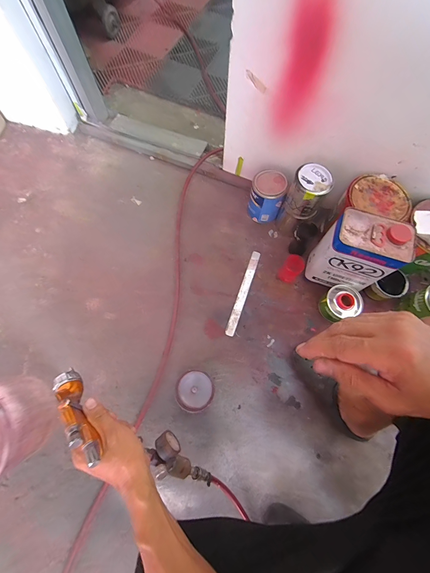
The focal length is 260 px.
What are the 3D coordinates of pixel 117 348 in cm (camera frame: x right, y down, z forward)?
(-28.0, 17.9, 74.4)

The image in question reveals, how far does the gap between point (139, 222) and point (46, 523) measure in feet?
2.723

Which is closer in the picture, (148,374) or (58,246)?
(148,374)

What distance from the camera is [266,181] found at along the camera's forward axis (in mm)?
799

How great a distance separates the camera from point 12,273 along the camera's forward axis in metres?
0.804

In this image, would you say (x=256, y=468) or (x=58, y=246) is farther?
(x=58, y=246)

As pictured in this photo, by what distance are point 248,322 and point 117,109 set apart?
3.418ft

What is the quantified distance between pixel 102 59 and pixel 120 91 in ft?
0.624

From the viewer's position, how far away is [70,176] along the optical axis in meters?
0.936

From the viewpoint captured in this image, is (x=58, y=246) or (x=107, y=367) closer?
(x=107, y=367)

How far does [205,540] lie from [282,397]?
0.383m

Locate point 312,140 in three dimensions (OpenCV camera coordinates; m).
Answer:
(0.266, -0.398, 0.704)

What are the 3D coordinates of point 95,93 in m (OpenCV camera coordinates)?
(-0.432, -0.701, 0.935)

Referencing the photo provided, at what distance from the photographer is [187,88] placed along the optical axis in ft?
3.609

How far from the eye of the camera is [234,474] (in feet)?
2.126

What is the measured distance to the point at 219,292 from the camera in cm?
79.8

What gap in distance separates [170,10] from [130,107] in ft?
2.280

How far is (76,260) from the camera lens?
32.73 inches

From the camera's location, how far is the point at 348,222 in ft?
1.973

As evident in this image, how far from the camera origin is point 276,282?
81.3 cm

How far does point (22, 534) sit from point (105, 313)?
1.765ft

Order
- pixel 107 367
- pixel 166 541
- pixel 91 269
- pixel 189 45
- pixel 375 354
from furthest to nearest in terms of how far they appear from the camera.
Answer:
pixel 189 45 > pixel 91 269 > pixel 107 367 > pixel 166 541 > pixel 375 354

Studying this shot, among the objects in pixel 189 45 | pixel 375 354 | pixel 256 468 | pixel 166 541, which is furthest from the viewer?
pixel 189 45
